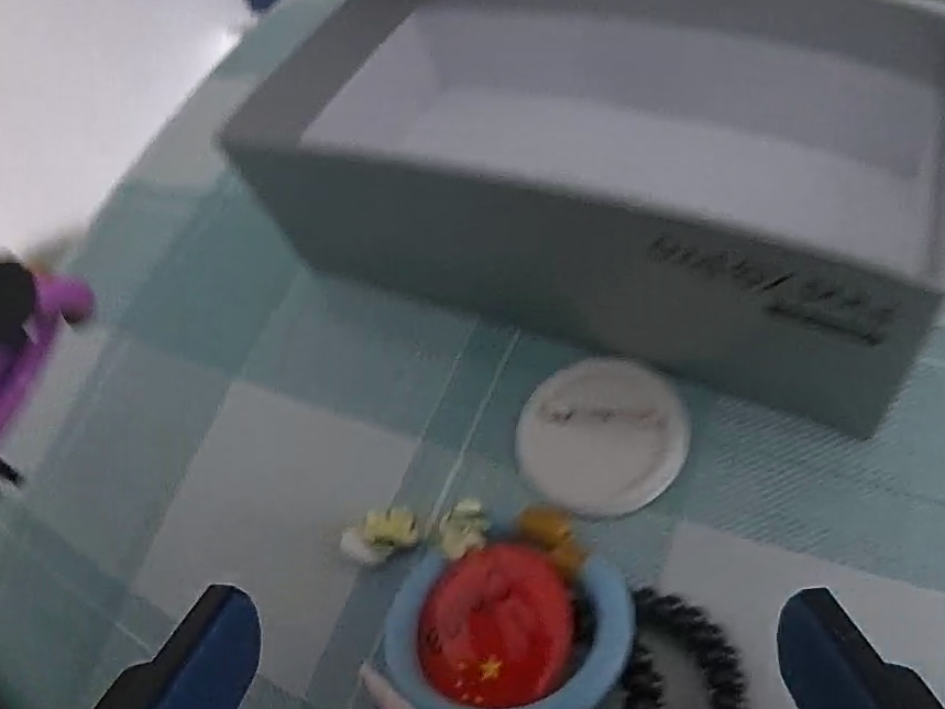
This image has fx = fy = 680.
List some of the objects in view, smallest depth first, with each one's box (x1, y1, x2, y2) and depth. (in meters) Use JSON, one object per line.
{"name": "red round toy", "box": [418, 543, 573, 709], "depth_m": 0.131}
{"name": "white round lid", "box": [516, 359, 691, 516], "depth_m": 0.165}

